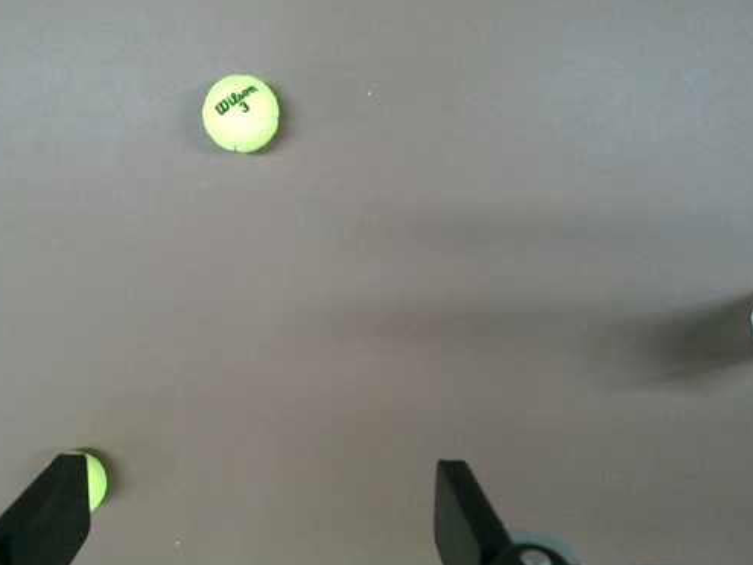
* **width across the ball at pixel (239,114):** 7 centimeters
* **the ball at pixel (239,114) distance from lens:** 51 centimeters
